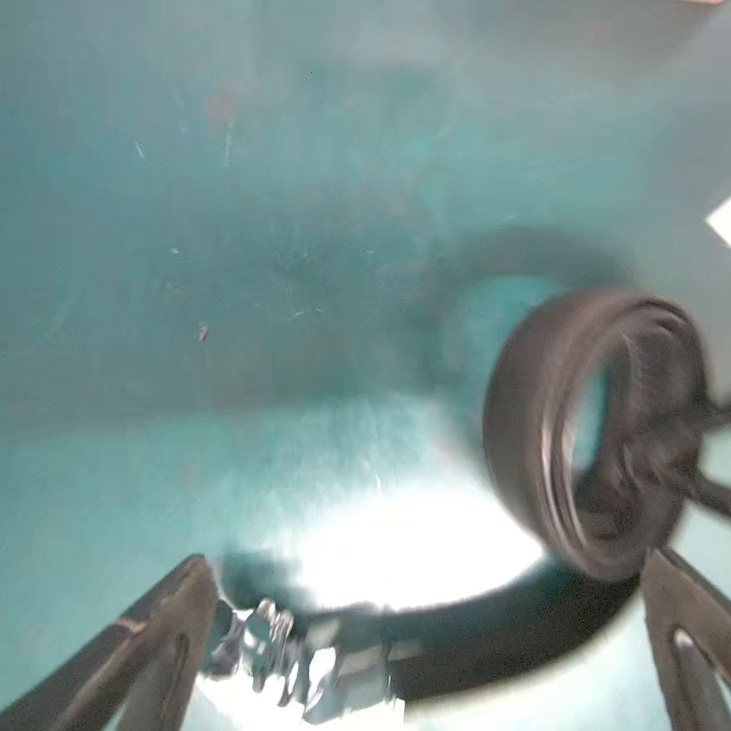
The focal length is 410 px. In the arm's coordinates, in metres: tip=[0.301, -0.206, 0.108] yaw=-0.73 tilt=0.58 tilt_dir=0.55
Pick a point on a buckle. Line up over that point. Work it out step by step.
Buckle: at (271, 639)
Where the gripper would land: (375, 490)
Error right in the image ≈ -0.047 m
Error up in the image ≈ -0.060 m
Image right, in the arm's axes = (cos(yaw), sin(yaw)) = (cos(-0.73), sin(-0.73)) = (0.745, -0.667)
Image up, in the arm's axes = (-sin(yaw), cos(yaw)) = (0.667, 0.745)
Move = error right * image right + error up * image up = -0.047 * (0.745, -0.667) + (-0.060) * (0.667, 0.745) = (-0.075, -0.013) m
Goal = tip + move = (0.301, -0.206) + (-0.075, -0.013) = (0.226, -0.219) m
Length of the move = sqrt((-0.075)^2 + (-0.013)^2) = 0.076 m
Lined up already (within 0.02 m)? 0.076 >= 0.02, so no
